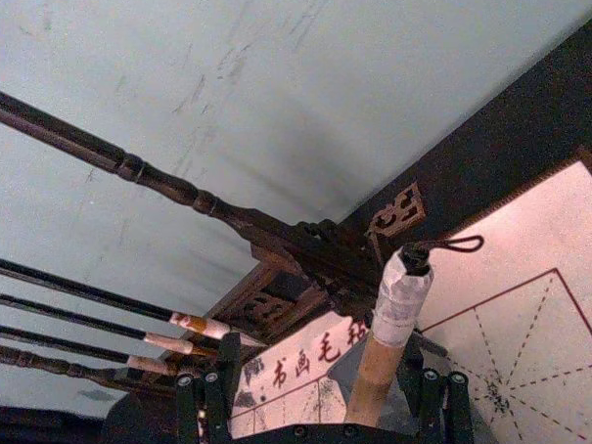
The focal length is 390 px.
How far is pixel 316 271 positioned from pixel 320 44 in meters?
0.153

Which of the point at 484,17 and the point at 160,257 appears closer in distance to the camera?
the point at 484,17

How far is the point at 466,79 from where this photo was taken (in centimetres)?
28.3

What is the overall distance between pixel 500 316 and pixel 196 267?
1.100 feet

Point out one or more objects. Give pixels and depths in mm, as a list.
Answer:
- taped handle [383,330]: 135 mm

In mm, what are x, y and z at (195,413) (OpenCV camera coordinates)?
(-33, 63, 126)

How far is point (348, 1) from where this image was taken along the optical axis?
0.241m

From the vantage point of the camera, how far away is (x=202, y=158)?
1.093ft

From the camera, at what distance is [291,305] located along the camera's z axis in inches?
11.29

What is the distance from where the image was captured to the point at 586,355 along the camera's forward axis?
178 mm

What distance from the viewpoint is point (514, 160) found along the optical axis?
0.252 meters

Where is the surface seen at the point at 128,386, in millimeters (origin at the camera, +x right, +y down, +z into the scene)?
(-158, 156, 362)

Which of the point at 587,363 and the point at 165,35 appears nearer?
the point at 587,363

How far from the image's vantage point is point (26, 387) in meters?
0.738

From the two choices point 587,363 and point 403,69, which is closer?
point 587,363

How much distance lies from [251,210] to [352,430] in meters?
0.143

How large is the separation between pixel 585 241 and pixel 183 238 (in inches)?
13.68

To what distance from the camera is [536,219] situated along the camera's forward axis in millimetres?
222
